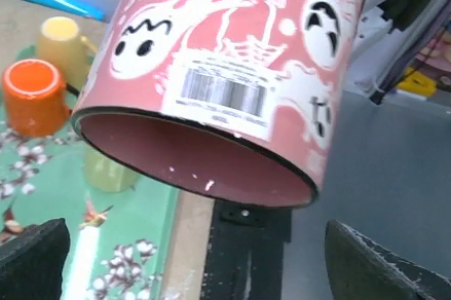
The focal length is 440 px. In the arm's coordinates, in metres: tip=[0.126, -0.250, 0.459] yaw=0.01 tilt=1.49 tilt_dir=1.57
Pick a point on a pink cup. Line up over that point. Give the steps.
Pink cup: pixel (208, 106)
Where the gripper would land: (195, 229)
Error right in the image ≈ -0.006 m, ignoring height (the point only appears right of the landing spot because of the viewpoint)
Error up in the image ≈ 0.007 m
Image right, in the arm's axes = (cos(yaw), sin(yaw)) = (cos(0.01), sin(0.01)) = (1.000, 0.010)
Image up, in the arm's axes = (-sin(yaw), cos(yaw)) = (-0.010, 1.000)
Move = error right * image right + error up * image up = -0.006 * (1.000, 0.010) + 0.007 * (-0.010, 1.000) = (-0.006, 0.007) m
Target = tip + move = (0.126, -0.250) + (-0.006, 0.007) = (0.120, -0.243) m
Length of the move = sqrt((-0.006)^2 + 0.007^2) = 0.009 m
Lined up before the move (within 0.02 m)? 0.009 < 0.02, so yes
